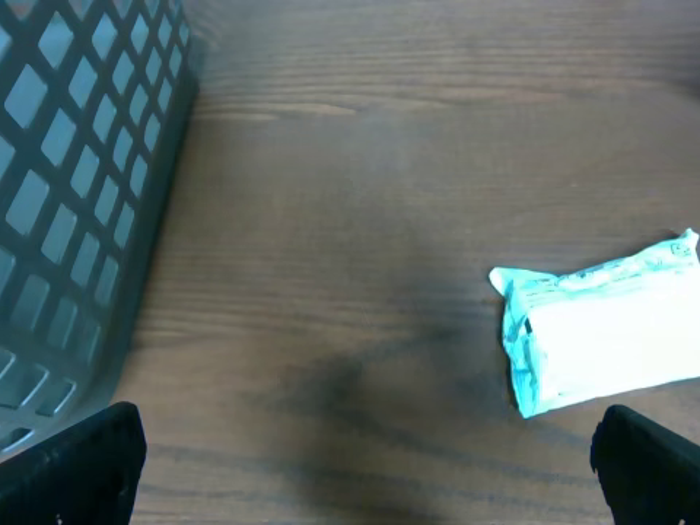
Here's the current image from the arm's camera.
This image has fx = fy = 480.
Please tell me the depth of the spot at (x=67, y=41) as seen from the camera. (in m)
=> approximately 0.21 m
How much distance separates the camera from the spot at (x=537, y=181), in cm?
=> approximately 31 cm
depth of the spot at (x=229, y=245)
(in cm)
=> approximately 32 cm
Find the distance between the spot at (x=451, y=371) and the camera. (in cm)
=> approximately 26 cm
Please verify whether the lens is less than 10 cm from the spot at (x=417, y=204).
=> no
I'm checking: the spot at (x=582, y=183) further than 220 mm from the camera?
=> yes
